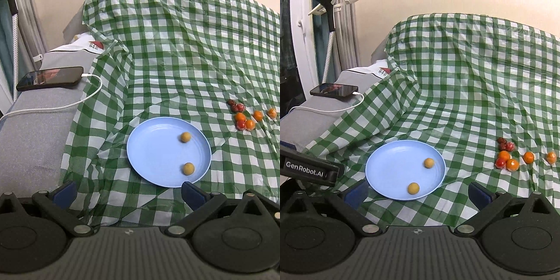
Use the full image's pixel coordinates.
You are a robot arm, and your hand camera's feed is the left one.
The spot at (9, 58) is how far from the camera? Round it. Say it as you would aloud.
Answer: Fifty-three centimetres.
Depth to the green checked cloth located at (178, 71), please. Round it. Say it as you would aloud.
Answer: Sixty centimetres.
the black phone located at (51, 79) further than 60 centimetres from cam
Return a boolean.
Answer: False
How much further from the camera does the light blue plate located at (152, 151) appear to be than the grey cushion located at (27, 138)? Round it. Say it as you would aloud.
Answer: Sixteen centimetres.
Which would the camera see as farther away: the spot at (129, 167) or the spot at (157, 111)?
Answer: The spot at (157, 111).
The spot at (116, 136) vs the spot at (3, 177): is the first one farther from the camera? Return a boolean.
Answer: True
